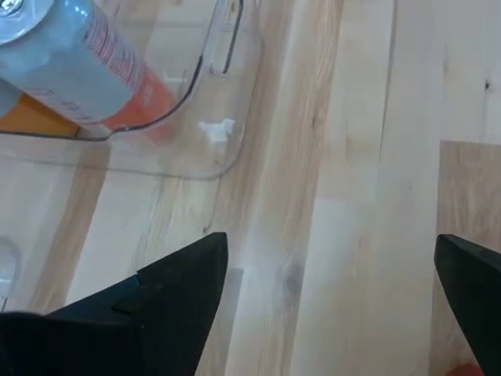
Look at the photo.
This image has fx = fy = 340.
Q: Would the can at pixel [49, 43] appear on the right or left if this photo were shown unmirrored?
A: left
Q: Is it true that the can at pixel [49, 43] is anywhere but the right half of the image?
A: yes
